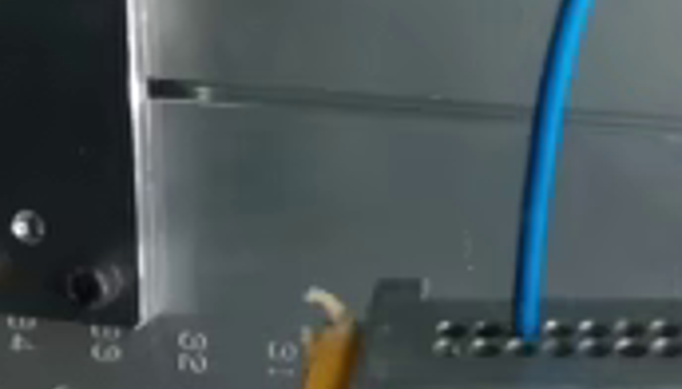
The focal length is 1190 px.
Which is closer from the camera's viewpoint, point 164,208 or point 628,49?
point 628,49

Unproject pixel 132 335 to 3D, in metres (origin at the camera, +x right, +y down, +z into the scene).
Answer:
(-0.043, 0.030, 0.264)

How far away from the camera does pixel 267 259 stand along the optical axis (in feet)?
0.82

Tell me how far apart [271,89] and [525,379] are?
0.13 metres

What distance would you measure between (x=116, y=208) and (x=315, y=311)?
0.05m

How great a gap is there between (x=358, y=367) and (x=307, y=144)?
0.381ft

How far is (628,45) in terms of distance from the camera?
0.21 m

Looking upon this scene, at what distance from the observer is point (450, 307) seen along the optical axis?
0.445ft

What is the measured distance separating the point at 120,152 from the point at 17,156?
0.077 ft

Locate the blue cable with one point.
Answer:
(572, 13)

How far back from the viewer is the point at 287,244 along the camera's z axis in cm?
24.7

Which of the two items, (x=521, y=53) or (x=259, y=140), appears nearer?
(x=521, y=53)

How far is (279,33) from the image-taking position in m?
0.24

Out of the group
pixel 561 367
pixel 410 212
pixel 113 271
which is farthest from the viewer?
pixel 113 271

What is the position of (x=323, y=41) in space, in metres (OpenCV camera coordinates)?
(-0.003, -0.030, 0.235)

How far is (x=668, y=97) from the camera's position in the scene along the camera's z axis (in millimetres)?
213

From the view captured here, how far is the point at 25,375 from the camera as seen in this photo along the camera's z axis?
276 mm

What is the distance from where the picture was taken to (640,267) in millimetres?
221
